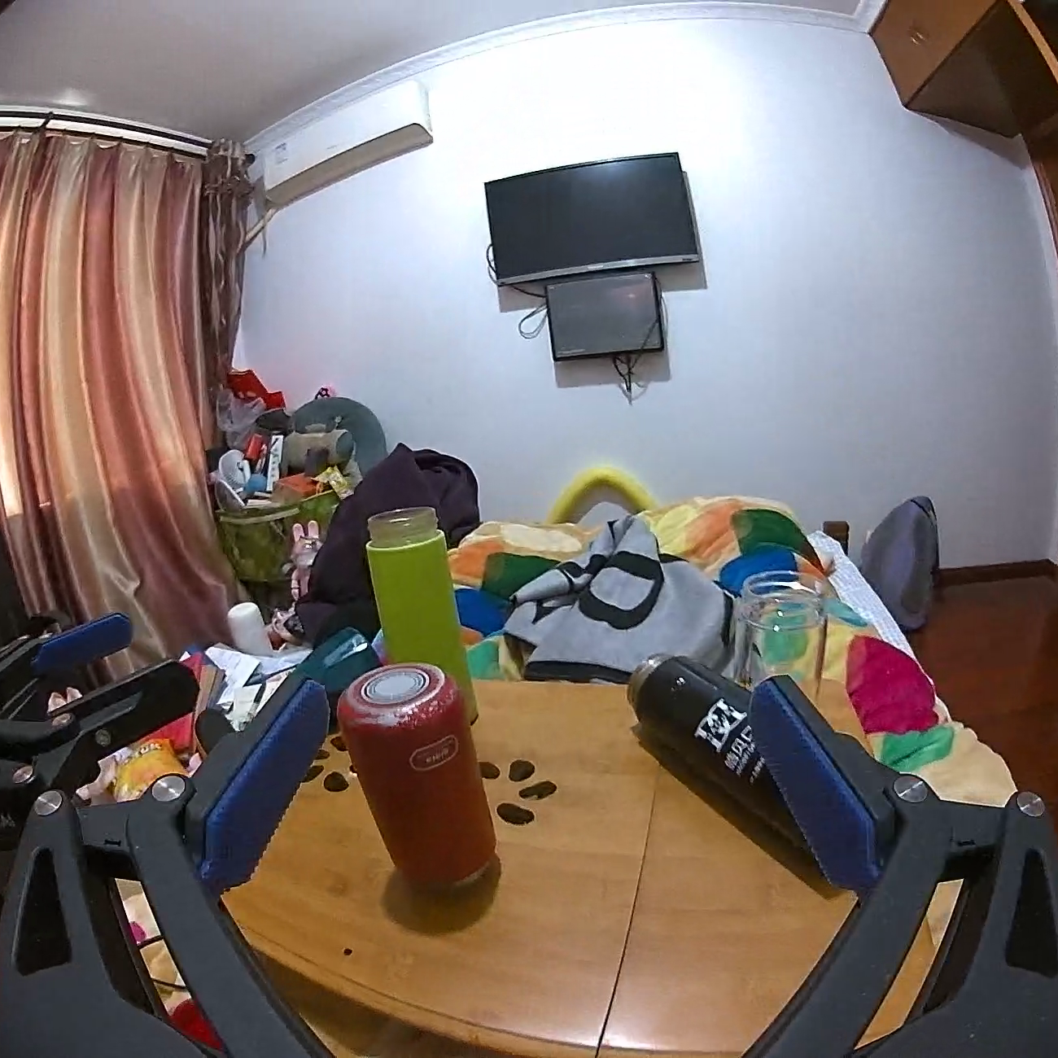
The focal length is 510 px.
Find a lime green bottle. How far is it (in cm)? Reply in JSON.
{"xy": [408, 545], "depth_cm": 35.7}
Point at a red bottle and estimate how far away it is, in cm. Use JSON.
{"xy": [404, 725], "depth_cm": 19.5}
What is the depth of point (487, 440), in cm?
196.5
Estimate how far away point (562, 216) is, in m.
1.543
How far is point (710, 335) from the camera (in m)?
1.617
